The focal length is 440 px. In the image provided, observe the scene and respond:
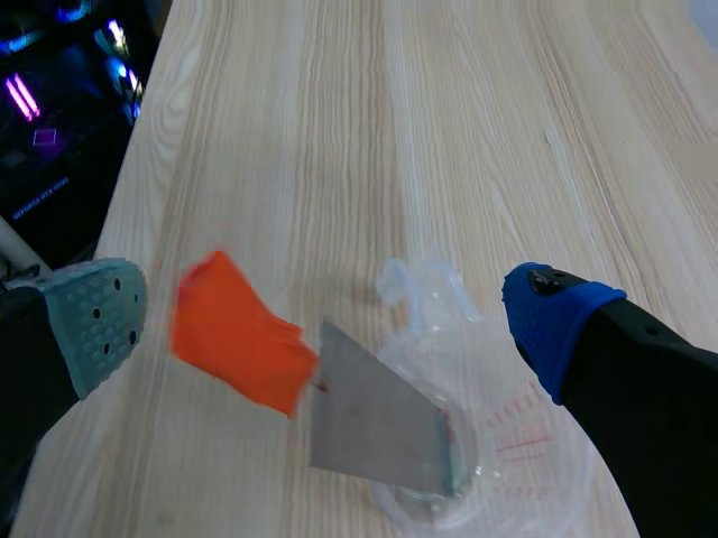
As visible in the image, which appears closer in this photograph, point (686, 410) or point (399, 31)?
point (686, 410)

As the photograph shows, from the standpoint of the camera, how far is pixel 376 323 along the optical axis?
275mm

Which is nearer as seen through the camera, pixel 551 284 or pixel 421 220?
pixel 551 284

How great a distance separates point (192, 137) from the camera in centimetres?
32.9

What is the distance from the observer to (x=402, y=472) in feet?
0.760

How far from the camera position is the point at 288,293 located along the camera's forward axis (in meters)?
0.277

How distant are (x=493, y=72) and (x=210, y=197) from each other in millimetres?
292

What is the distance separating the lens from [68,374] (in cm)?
8.7

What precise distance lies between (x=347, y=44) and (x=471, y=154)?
165 millimetres

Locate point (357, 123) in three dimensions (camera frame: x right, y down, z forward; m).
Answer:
(-0.007, -0.117, 0.360)

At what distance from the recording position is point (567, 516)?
233mm

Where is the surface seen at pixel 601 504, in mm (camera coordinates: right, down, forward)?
(130, 131, 239)

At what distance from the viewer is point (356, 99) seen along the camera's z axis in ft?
1.227

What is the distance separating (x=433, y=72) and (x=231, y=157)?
0.683 feet

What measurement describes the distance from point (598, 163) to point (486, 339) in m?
0.208

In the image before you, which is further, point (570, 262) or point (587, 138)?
point (587, 138)

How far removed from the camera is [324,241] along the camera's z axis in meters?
0.299

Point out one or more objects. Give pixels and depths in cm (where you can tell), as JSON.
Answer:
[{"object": "grey metal strip", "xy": [377, 421], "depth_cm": 24.0}, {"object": "clear measuring cup", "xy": [494, 483]}]
